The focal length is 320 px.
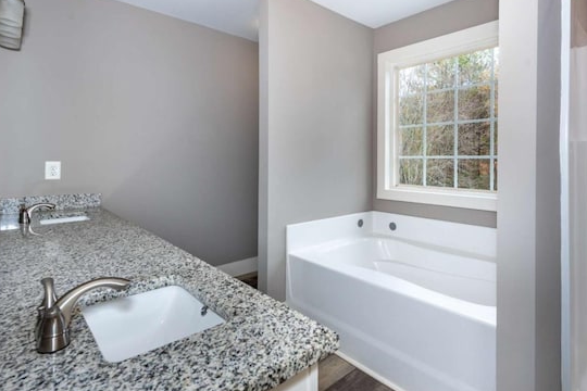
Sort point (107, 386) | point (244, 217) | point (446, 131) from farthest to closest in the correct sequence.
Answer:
point (244, 217) > point (446, 131) > point (107, 386)

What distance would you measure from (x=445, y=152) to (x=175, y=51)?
92.5 inches

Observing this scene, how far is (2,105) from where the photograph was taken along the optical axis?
1.93 metres

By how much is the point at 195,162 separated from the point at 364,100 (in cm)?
160

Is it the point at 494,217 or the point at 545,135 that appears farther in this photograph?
the point at 494,217

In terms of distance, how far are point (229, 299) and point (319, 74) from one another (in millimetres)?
2085

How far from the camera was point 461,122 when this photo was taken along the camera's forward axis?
251cm

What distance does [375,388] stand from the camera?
5.62 feet

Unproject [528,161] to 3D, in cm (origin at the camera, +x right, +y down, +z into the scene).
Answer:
(85, -12, 120)

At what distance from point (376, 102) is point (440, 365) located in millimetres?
2145

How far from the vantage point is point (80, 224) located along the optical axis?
169cm

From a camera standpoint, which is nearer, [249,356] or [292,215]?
[249,356]

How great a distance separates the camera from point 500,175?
1.27 m

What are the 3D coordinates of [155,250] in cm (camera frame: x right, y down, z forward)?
(-52, 21, 121)

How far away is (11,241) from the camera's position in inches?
51.1

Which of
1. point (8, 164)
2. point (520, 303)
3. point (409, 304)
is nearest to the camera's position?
point (520, 303)

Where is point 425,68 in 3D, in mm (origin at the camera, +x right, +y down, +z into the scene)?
(1090, -1047, 2720)

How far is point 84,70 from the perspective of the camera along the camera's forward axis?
222 centimetres

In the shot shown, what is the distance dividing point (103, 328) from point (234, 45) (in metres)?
2.85

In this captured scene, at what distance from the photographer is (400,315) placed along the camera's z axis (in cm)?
168

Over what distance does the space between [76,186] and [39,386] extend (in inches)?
83.0

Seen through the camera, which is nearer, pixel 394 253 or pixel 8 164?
pixel 8 164

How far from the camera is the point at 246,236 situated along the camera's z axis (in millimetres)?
3301
